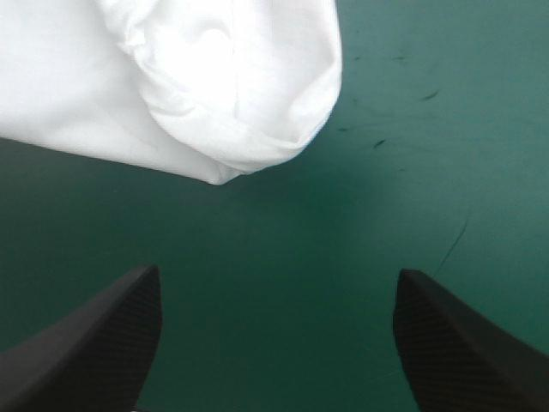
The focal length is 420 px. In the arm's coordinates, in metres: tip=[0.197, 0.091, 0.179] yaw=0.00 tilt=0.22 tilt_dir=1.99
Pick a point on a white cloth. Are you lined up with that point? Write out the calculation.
White cloth: at (220, 87)
Going straight down, the gripper lands at: (293, 217)
Offset right in the image ≈ -0.036 m
Offset up in the image ≈ 0.064 m
Image right, in the arm's axes = (cos(yaw), sin(yaw)) = (cos(0.00), sin(0.00)) = (1.000, 0.000)
Image up, in the arm's axes = (-sin(yaw), cos(yaw)) = (0.000, 1.000)
Move = offset right × image right + offset up × image up = -0.036 × (1.000, 0.000) + 0.064 × (0.000, 1.000) = (-0.036, 0.064) m
Goal = tip + move = (0.197, 0.091) + (-0.036, 0.064) = (0.161, 0.155) m
Length of the move = √((-0.036)² + 0.064²) = 0.073 m
Lined up (within 0.02 m)? 0.073 ≥ 0.02, so no
